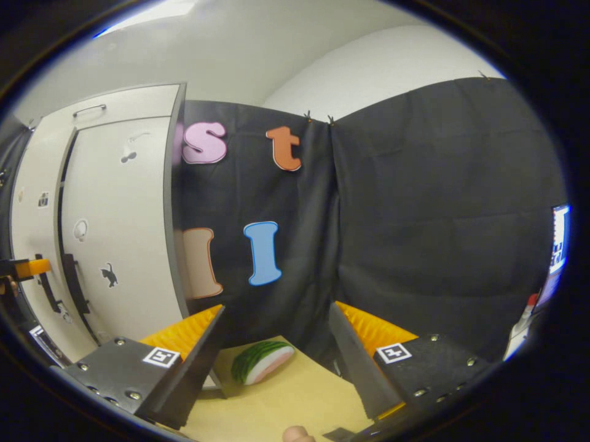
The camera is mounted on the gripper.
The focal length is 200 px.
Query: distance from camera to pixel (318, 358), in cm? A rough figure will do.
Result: Its depth is about 96 centimeters.
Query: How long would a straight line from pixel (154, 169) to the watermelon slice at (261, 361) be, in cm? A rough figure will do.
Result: 72 centimeters
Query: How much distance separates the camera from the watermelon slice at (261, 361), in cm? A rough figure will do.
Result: Its depth is about 51 centimeters.
